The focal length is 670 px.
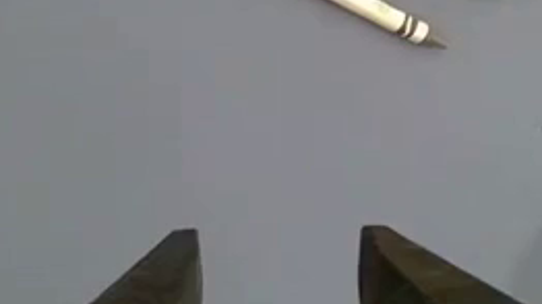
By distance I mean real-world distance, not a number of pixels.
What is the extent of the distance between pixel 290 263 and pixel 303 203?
25mm

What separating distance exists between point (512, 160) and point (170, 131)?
151mm

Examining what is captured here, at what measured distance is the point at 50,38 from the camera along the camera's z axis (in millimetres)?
237

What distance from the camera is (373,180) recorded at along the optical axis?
284mm

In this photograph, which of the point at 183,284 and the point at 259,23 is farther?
the point at 259,23

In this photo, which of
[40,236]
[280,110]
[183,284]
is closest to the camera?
[183,284]

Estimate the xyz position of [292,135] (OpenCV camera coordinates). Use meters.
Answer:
(0.008, -0.007, 0.270)

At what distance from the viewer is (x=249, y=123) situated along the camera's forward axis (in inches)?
10.38

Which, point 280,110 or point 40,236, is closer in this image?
point 40,236

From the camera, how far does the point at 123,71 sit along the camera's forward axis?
24.6 centimetres

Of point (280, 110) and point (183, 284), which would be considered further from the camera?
point (280, 110)

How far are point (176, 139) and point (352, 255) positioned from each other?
0.295ft

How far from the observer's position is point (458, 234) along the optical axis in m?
0.300

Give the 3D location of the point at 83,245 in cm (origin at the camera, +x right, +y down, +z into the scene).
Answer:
(-7.1, 3.5, 25.1)

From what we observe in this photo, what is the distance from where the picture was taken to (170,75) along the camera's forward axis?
25.2 centimetres

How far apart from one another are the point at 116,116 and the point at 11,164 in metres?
0.042

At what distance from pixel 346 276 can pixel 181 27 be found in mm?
123

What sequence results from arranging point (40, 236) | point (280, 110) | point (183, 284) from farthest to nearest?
1. point (280, 110)
2. point (40, 236)
3. point (183, 284)

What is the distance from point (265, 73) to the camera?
10.34 inches

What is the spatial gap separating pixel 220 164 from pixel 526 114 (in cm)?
13.7

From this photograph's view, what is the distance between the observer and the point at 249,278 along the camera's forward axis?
273 mm

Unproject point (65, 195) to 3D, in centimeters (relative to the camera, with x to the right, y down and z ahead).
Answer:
(-7.7, 1.6, 24.6)

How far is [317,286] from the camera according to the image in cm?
28.3
